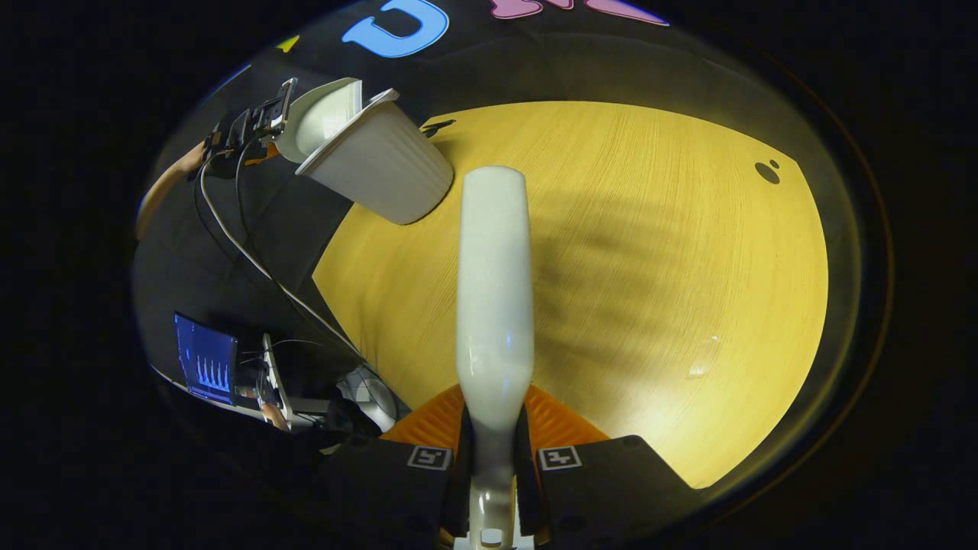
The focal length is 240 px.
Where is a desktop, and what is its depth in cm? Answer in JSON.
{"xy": [688, 252], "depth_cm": 19.3}
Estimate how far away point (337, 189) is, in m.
0.307
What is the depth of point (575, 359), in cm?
22.2
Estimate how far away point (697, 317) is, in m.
0.170
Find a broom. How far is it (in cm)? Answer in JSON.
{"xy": [493, 290], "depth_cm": 9.5}
